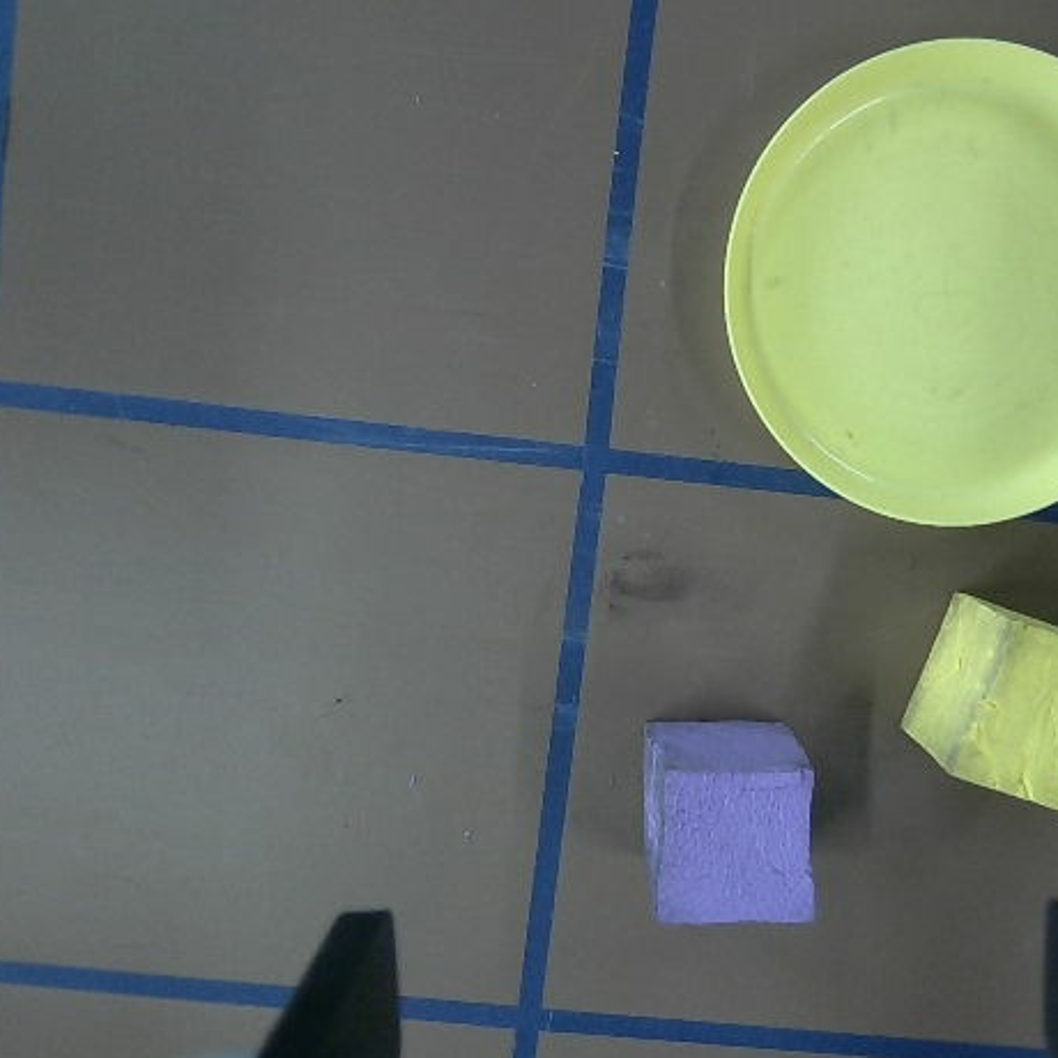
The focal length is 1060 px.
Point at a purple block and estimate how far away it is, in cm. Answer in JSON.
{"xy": [727, 785], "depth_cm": 37.8}
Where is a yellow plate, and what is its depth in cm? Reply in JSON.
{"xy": [962, 251], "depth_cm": 42.3}
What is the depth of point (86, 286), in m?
0.411
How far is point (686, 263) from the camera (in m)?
0.421
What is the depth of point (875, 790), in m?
0.446
